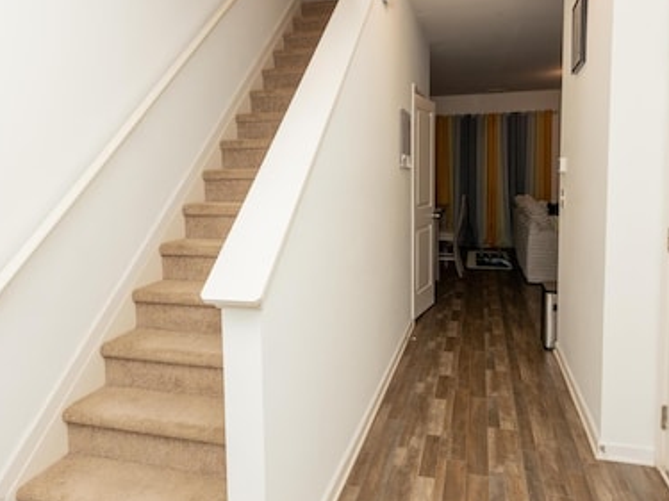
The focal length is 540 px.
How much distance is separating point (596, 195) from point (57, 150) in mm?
2363

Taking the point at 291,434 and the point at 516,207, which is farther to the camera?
the point at 516,207

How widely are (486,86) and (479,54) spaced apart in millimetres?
2499

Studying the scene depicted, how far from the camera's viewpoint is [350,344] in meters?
2.41

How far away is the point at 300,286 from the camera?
5.69 ft

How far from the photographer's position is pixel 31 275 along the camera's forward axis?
1939mm

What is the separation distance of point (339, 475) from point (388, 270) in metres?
1.40

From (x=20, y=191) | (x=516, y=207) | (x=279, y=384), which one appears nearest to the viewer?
(x=279, y=384)

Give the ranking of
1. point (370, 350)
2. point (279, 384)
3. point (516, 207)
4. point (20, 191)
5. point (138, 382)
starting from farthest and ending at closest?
point (516, 207)
point (370, 350)
point (138, 382)
point (20, 191)
point (279, 384)

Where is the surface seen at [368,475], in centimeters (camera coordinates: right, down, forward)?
(14, 94, 233)

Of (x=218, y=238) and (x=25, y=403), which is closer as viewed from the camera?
(x=25, y=403)

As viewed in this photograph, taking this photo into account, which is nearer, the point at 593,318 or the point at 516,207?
the point at 593,318

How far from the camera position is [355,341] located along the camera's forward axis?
8.25ft

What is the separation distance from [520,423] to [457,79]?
6.18 meters

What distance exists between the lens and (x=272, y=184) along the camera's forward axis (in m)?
1.69

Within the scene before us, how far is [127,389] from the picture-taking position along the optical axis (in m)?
2.26

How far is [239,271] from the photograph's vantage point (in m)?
1.43

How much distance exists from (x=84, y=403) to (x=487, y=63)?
246 inches

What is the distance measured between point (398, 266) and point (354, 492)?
1.81 metres

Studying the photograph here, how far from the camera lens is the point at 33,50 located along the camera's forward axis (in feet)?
6.23

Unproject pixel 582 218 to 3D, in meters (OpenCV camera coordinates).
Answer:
(1.32, -0.18, 2.90)

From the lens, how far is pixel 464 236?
9.02m

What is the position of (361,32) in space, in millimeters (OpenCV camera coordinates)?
(127, -1046, 2520)
